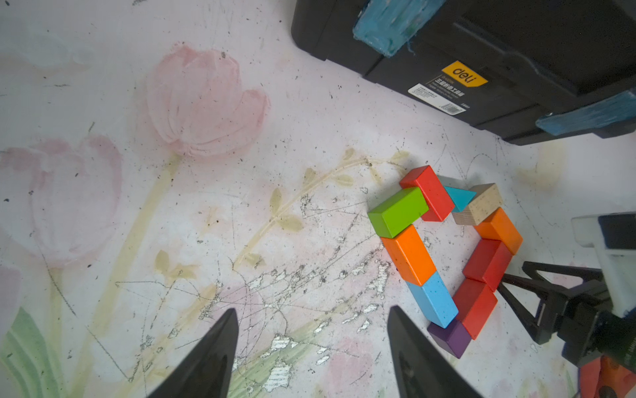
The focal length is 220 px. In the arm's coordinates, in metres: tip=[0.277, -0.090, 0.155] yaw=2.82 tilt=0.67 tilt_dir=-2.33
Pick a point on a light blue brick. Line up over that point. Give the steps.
Light blue brick: pixel (434, 299)
Where the gripper would land: (269, 265)
Error right in the image ≈ 0.182 m
Error up in the image ≈ -0.041 m
Image right, in the arm's axes = (cos(yaw), sin(yaw)) = (cos(2.82), sin(2.82)) = (-0.949, 0.316)
Image up, in the arm's axes = (-sin(yaw), cos(yaw)) = (-0.316, -0.949)
Move = error right × image right + error up × image up = 0.182 × (-0.949, 0.316) + (-0.041) × (-0.316, -0.949) = (-0.160, 0.096) m
Target = tip + move = (0.277, -0.090) + (-0.160, 0.096) = (0.117, 0.006) m
Distance to move = √((-0.160)² + 0.096²) = 0.187 m
Lined up to begin with (within 0.02 m)? 0.187 ≥ 0.02, so no
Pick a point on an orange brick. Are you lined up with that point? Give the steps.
Orange brick: pixel (405, 247)
Where the gripper would land: (269, 265)
Error right in the image ≈ 0.144 m
Error up in the image ≈ 0.015 m
Image right, in the arm's axes = (cos(yaw), sin(yaw)) = (cos(2.82), sin(2.82)) = (-0.949, 0.316)
Image up, in the arm's axes = (-sin(yaw), cos(yaw)) = (-0.316, -0.949)
Move = error right × image right + error up × image up = 0.144 × (-0.949, 0.316) + 0.015 × (-0.316, -0.949) = (-0.141, 0.031) m
Target = tip + move = (0.277, -0.090) + (-0.141, 0.031) = (0.136, -0.059) m
Distance to move = √((-0.141)² + 0.031²) = 0.144 m
Lined up (within 0.02 m)? 0.144 ≥ 0.02, so no
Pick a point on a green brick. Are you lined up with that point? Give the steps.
Green brick: pixel (405, 206)
Where the gripper would land: (269, 265)
Error right in the image ≈ 0.145 m
Error up in the image ≈ 0.058 m
Image right, in the arm's axes = (cos(yaw), sin(yaw)) = (cos(2.82), sin(2.82)) = (-0.949, 0.316)
Image up, in the arm's axes = (-sin(yaw), cos(yaw)) = (-0.316, -0.949)
Move = error right × image right + error up × image up = 0.145 × (-0.949, 0.316) + 0.058 × (-0.316, -0.949) = (-0.156, -0.009) m
Target = tip + move = (0.277, -0.090) + (-0.156, -0.009) = (0.121, -0.099) m
Distance to move = √((-0.156)² + (-0.009)²) = 0.156 m
Lined up (within 0.02 m)? 0.156 ≥ 0.02, so no
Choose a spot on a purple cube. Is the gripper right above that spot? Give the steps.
Purple cube: pixel (451, 337)
Where the gripper would land: (269, 265)
Error right in the image ≈ 0.204 m
Error up in the image ≈ -0.082 m
Image right, in the arm's axes = (cos(yaw), sin(yaw)) = (cos(2.82), sin(2.82)) = (-0.949, 0.316)
Image up, in the arm's axes = (-sin(yaw), cos(yaw)) = (-0.316, -0.949)
Move = error right × image right + error up × image up = 0.204 × (-0.949, 0.316) + (-0.082) × (-0.316, -0.949) = (-0.168, 0.142) m
Target = tip + move = (0.277, -0.090) + (-0.168, 0.142) = (0.109, 0.052) m
Distance to move = √((-0.168)² + 0.142²) = 0.220 m
Lined up (within 0.02 m)? 0.220 ≥ 0.02, so no
